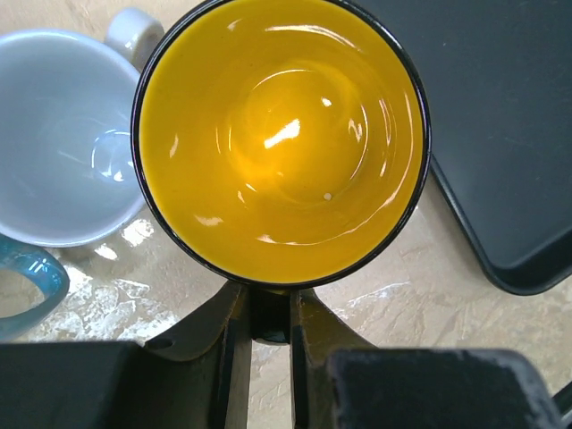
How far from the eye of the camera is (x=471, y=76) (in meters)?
0.256

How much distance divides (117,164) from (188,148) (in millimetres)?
119

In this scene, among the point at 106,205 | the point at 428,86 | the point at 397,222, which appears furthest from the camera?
the point at 428,86

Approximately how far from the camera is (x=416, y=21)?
9.77 inches

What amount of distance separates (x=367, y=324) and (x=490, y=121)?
0.587 ft

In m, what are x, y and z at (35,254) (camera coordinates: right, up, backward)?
(-0.151, -0.022, -0.203)

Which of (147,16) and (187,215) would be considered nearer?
(187,215)

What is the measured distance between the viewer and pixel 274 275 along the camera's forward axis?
113 mm

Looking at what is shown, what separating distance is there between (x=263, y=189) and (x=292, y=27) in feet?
0.191

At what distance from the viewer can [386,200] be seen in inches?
4.54

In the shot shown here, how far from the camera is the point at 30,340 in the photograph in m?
0.241

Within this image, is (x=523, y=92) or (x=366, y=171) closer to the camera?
(x=366, y=171)

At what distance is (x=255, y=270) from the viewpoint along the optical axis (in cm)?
11.4

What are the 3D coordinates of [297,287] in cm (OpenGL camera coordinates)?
(0.2, -2.2, -10.9)

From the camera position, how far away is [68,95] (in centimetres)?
16.6

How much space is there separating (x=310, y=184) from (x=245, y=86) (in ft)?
0.143

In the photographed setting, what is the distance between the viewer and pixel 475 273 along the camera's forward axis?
26.9 centimetres
